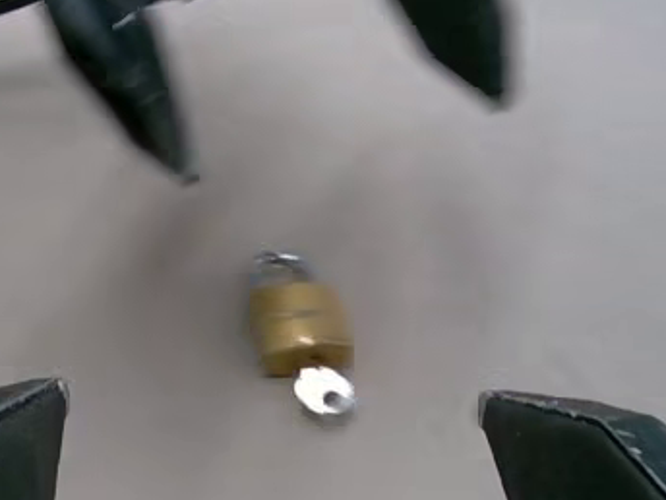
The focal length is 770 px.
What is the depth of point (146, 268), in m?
0.213
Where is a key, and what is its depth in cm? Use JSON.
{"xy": [322, 392], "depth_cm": 18.3}
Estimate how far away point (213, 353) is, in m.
0.196
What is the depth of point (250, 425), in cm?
18.1
